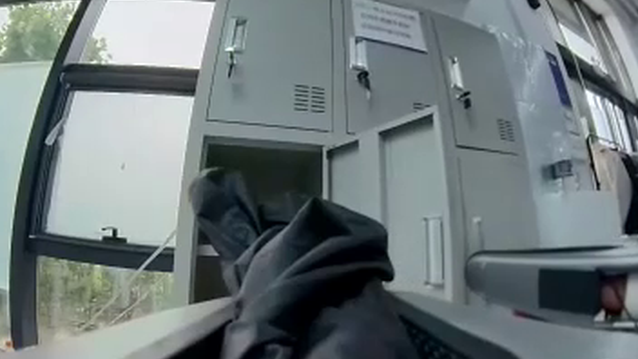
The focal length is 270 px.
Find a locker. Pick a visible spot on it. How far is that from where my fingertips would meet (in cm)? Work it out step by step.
Where the fingertips would meet: at (320, 276), depth ≈ 11.0 cm
Locker: at (274, 60), depth ≈ 57.6 cm
Ahead = object depth - fingertip depth = 57.6 - 11.0 = 46.6 cm
Right of the fingertips ≈ -6.6 cm
Down from the fingertips ≈ -25.0 cm
Distance = √(ahead² + right² + down²) = √(46.6² + (-6.6)² + (-25.0)²) = 53.3 cm
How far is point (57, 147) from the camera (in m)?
1.055
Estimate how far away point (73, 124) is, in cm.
110.4
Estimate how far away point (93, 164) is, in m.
1.076
